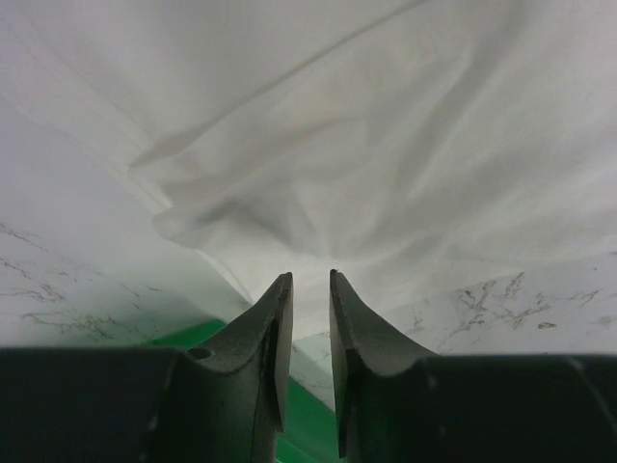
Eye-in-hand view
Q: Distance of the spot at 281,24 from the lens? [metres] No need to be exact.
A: 0.11 metres
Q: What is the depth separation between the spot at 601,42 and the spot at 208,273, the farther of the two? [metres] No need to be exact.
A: 0.08 metres
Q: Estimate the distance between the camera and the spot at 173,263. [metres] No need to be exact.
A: 0.19 metres
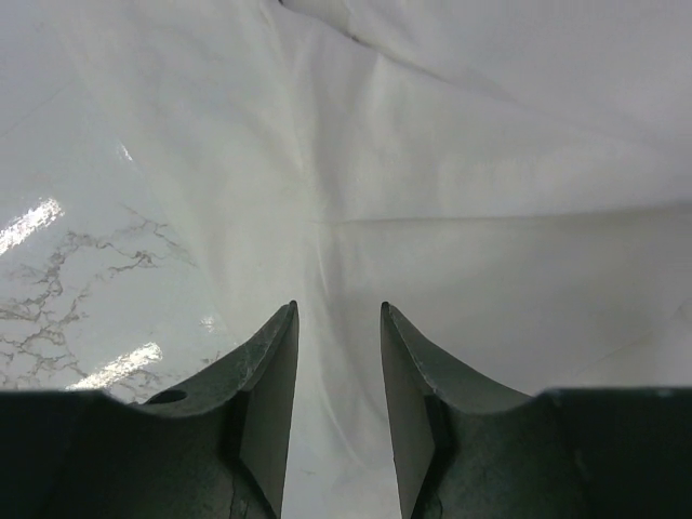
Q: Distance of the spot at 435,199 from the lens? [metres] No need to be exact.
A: 0.18 metres
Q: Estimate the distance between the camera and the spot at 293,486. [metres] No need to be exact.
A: 0.23 metres
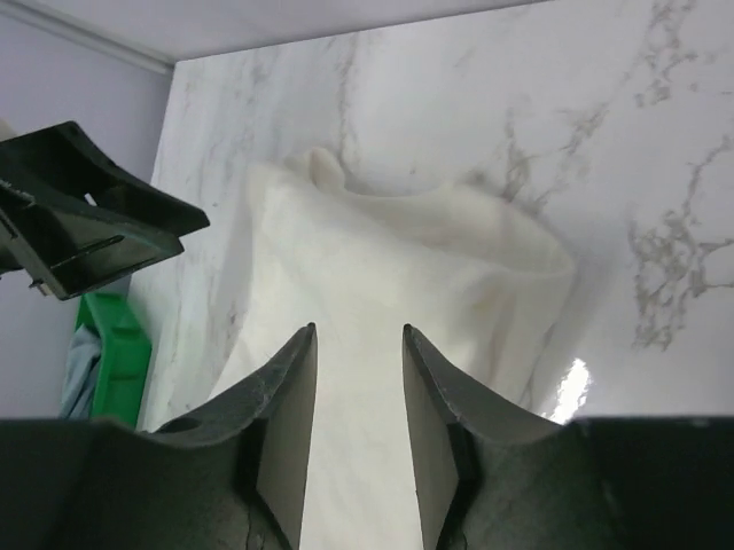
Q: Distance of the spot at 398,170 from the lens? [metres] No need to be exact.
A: 0.28 metres
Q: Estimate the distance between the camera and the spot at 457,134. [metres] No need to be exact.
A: 0.25 metres
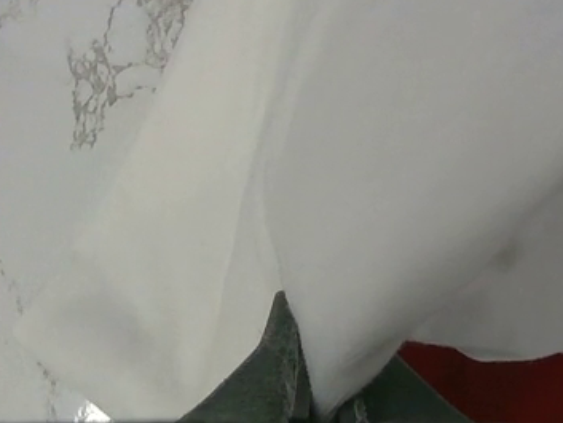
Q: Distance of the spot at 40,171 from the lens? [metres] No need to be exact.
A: 0.31 metres
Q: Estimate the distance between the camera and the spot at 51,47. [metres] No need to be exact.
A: 0.31 metres
